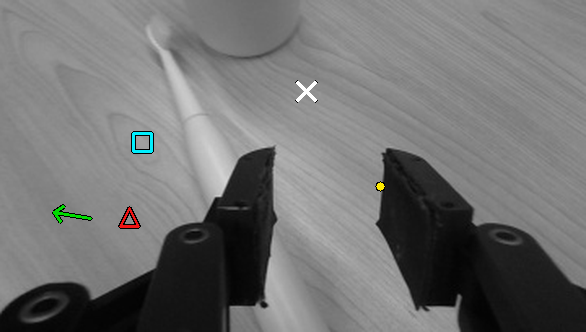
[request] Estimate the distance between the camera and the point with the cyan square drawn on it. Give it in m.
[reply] It's roughly 0.203 metres from the lens.
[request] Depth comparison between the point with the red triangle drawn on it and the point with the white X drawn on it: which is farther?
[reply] I'd go with the point with the white X drawn on it.
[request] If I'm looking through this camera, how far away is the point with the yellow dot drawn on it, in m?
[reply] Roughly 0.190 metres from the viewpoint.
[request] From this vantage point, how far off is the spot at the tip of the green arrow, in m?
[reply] The depth is 0.187 metres.
